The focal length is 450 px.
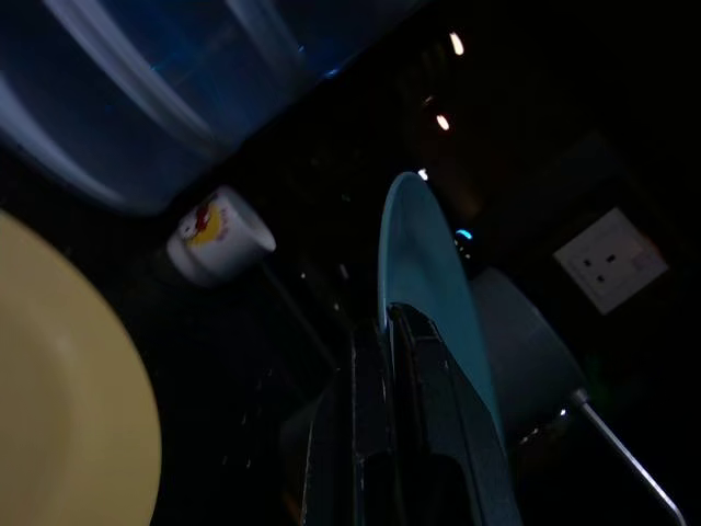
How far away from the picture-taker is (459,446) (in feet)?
0.218

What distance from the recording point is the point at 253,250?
394 mm

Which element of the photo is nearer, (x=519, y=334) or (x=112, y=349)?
(x=112, y=349)

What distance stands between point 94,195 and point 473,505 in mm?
363

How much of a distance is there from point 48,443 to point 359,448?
18.2 centimetres

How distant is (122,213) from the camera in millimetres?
378

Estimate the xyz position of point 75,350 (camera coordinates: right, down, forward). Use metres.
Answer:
(-0.134, 0.045, 0.214)

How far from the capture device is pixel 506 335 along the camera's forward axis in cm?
30.6

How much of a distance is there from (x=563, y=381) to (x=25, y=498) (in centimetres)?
30.0

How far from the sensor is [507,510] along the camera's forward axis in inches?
2.48

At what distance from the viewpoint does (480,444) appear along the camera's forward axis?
0.223 ft

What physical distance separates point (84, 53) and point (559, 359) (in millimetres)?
384

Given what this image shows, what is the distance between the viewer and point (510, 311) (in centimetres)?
31.1

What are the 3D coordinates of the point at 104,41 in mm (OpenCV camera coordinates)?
(-160, -140, 286)

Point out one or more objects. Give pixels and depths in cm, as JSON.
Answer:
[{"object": "blue plate", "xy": [422, 270], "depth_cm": 21.4}]

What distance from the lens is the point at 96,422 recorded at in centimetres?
20.3

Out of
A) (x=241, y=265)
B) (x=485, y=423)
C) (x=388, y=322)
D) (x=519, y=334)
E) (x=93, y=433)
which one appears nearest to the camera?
(x=485, y=423)

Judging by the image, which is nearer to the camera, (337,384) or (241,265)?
(337,384)
